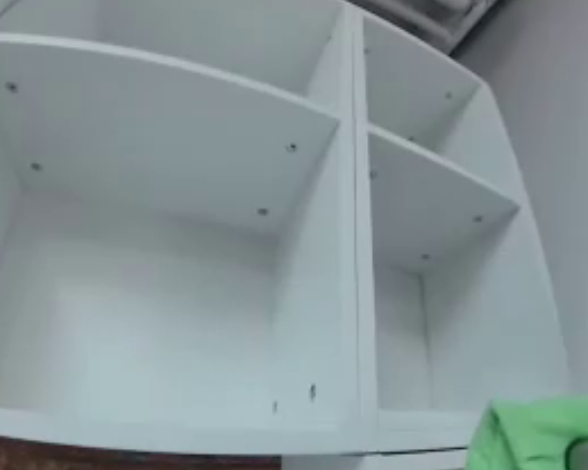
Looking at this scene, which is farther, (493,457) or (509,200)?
(509,200)

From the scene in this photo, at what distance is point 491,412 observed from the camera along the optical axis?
0.16 meters

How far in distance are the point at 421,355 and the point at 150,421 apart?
1.408 feet

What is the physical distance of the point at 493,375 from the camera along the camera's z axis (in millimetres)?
392

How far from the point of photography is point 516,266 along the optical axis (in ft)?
1.36

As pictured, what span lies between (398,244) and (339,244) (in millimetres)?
286

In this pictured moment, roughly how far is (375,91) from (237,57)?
258 millimetres

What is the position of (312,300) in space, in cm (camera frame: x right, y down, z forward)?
(1.7, 6.3, 33.0)

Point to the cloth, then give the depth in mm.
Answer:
[536,457], 121 mm

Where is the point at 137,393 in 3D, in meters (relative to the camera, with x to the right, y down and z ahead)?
(-0.202, 0.183, 0.390)

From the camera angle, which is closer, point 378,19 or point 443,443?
point 443,443

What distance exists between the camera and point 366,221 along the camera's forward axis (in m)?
0.31

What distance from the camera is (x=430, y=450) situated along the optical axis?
214 mm

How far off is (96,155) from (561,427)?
1.741ft

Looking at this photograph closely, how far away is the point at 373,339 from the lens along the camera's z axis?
24.6 cm

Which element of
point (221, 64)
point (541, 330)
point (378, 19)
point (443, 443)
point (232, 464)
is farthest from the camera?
point (221, 64)

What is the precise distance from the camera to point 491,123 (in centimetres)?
55.4

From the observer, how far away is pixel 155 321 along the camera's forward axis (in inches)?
17.43
